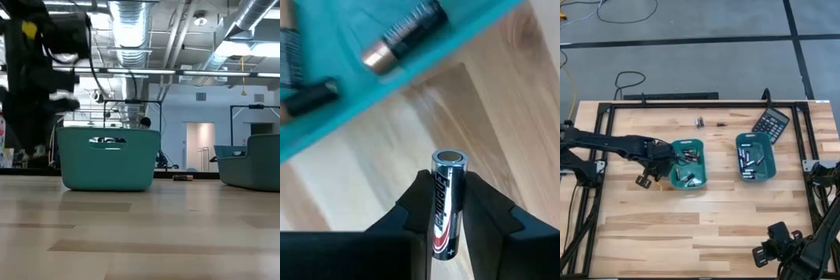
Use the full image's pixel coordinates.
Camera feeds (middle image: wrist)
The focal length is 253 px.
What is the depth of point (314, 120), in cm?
15.7
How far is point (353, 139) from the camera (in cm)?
16.0
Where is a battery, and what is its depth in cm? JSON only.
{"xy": [448, 204], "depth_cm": 9.5}
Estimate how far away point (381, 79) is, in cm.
14.6
